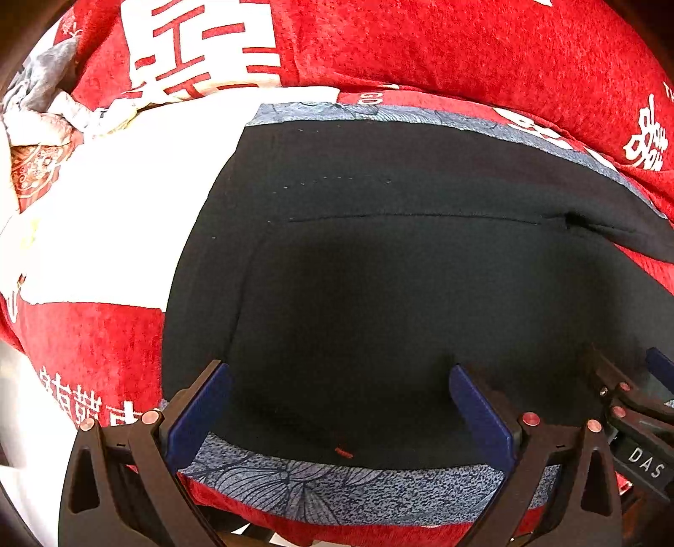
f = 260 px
Please tell me the depth of pixel [520, 189] as seen from the camera. Approx. 5.4 inches
Would you say pixel [222, 220] lies more than 13 inches from where the camera is? No
Pixel [351, 102] — depth? Approx. 11.6 inches
